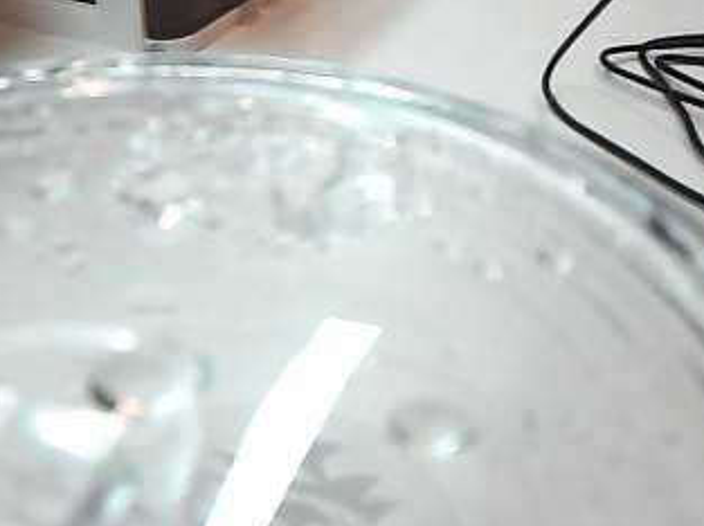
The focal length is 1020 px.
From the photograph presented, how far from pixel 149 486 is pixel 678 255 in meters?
0.170

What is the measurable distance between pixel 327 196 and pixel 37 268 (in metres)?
0.094

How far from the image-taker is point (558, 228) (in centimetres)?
31.6

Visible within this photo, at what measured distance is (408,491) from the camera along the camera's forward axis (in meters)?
0.223

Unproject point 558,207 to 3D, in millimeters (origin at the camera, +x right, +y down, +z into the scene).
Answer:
(65, -18, 326)

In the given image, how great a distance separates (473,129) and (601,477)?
168 millimetres

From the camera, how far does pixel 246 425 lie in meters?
0.237

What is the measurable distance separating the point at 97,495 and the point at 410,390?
0.258ft

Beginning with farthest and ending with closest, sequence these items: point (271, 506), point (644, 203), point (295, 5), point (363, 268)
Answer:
point (295, 5)
point (644, 203)
point (363, 268)
point (271, 506)

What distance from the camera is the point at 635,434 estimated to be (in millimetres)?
242

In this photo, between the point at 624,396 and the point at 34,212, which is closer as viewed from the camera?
the point at 624,396

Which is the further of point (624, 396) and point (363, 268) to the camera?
point (363, 268)

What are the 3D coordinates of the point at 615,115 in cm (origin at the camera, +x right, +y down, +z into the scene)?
(9.7, -5.5, 38.2)

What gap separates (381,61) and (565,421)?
0.704 feet

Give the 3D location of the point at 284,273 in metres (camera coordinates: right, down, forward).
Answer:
(-0.019, 0.003, 0.292)

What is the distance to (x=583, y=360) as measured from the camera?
0.265 meters

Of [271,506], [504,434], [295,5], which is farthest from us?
[295,5]

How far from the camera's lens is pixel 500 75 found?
40.9 centimetres

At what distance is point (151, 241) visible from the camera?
0.302 m

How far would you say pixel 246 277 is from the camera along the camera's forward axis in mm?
289

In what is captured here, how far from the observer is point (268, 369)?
0.255 metres

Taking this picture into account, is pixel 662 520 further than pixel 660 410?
No

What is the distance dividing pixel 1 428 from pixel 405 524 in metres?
0.094
